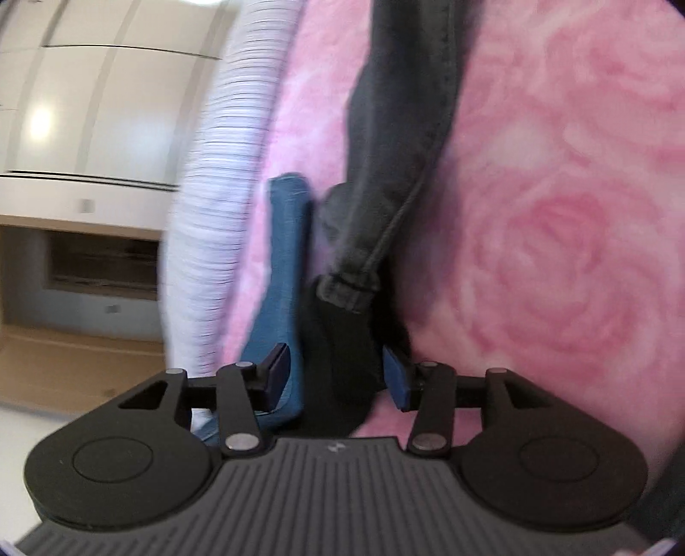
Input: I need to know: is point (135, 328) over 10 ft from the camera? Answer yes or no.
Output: No
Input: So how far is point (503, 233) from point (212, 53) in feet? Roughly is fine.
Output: 7 ft
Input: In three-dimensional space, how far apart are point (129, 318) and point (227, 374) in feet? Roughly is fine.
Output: 9 ft
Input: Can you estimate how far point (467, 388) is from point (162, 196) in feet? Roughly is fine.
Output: 6 ft
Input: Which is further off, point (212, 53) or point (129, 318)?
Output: Point (129, 318)
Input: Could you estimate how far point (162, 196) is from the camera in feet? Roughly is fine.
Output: 5 ft
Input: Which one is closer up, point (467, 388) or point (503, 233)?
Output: Point (467, 388)
